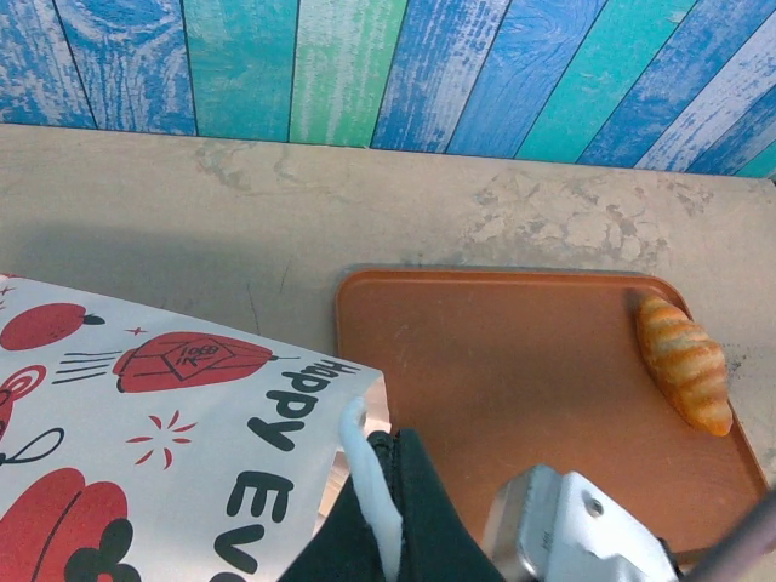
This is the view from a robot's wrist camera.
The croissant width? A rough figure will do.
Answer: Approximately 64 millimeters
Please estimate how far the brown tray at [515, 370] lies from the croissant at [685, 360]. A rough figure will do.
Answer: Approximately 159 millimeters
